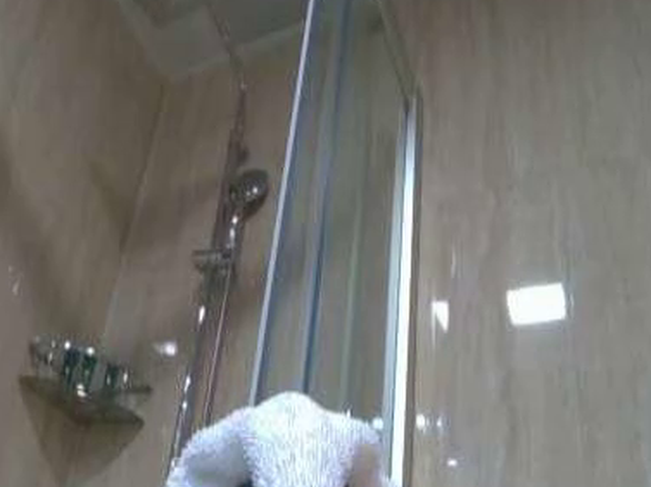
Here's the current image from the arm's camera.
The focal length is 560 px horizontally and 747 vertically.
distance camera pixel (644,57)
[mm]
1262 mm
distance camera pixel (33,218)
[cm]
136.2 cm
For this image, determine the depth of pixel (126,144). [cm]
173.7 cm
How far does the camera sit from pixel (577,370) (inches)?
39.9 in
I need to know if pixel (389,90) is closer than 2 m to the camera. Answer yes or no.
yes
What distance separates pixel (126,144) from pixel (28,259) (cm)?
49.6 cm
